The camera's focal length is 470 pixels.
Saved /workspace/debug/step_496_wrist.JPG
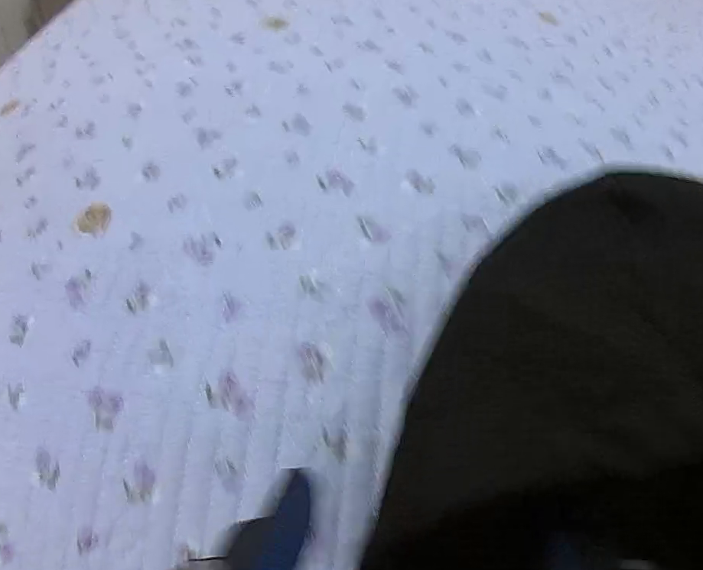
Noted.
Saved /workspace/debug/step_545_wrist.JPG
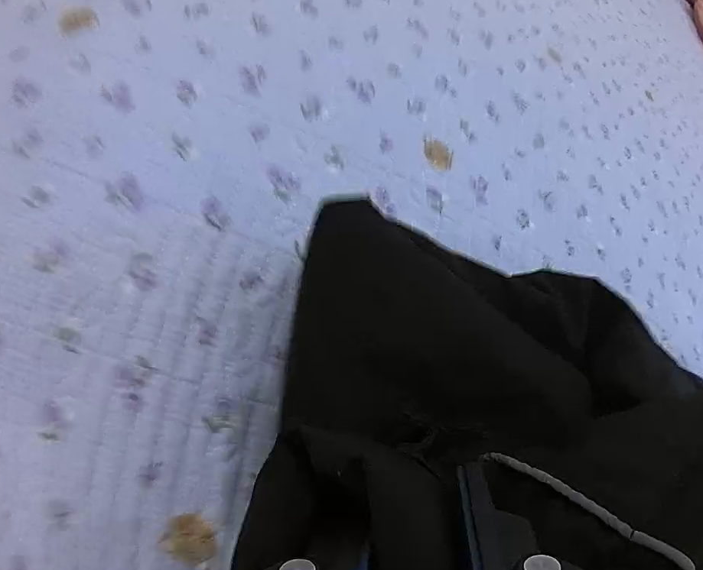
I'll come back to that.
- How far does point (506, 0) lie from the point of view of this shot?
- 15.5 inches
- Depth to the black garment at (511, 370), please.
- 6.6 inches
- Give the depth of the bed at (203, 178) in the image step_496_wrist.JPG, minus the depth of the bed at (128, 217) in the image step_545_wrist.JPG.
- 1.1 inches
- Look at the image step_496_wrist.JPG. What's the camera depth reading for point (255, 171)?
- 8.7 inches
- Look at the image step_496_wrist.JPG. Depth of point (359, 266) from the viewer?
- 7.4 inches
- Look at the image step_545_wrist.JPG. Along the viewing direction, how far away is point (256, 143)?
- 8.9 inches
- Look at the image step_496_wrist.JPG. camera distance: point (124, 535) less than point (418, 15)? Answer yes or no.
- Yes
